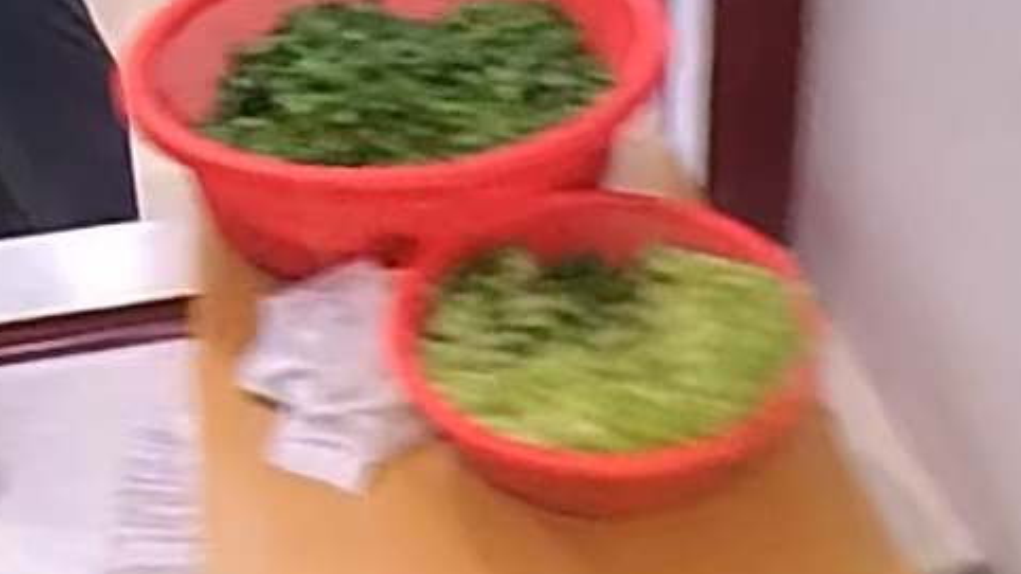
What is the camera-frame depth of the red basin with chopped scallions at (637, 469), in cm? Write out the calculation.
Edges: (383, 336), (818, 336)
True size across the view ≈ 22.3 cm
Apparent size = 818 − 383 = 435 px
Focal length ≈ 1480 px
Distance from the camera = focal length × true size / apparent size = 1480 × 22.3 / 435 = 75.9 cm
